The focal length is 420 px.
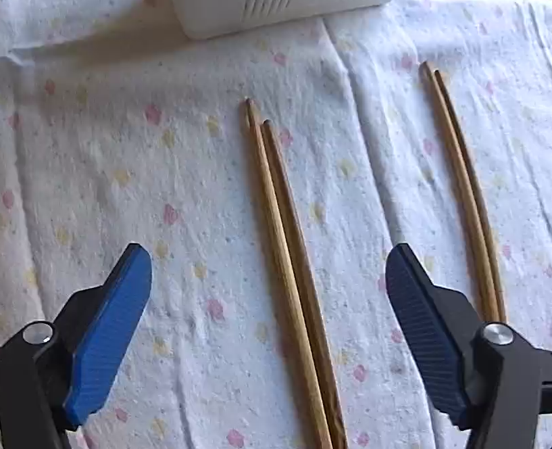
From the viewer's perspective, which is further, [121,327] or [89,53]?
[89,53]

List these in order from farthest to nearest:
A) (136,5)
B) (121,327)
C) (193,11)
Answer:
(136,5) > (193,11) > (121,327)

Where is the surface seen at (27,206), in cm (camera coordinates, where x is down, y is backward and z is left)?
(-0.4, -18.0, 12.3)

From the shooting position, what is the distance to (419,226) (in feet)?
0.711

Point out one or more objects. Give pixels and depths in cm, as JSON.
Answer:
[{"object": "table", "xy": [2, 110], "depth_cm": 17.9}]

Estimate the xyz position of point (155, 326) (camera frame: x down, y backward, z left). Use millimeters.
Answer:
(50, -190, 56)

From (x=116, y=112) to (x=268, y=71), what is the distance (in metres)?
0.081

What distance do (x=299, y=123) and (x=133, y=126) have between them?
0.278 feet

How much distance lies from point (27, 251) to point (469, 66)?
0.278m

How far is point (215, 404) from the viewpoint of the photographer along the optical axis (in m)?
0.193

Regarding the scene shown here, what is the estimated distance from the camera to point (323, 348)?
202mm

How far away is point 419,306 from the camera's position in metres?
0.093

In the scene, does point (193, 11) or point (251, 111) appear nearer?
point (193, 11)

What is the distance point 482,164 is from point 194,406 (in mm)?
209

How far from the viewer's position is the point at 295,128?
0.686 ft

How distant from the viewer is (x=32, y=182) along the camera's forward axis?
18.1cm

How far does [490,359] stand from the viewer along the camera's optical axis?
0.072 m

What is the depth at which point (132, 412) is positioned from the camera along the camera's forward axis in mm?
184
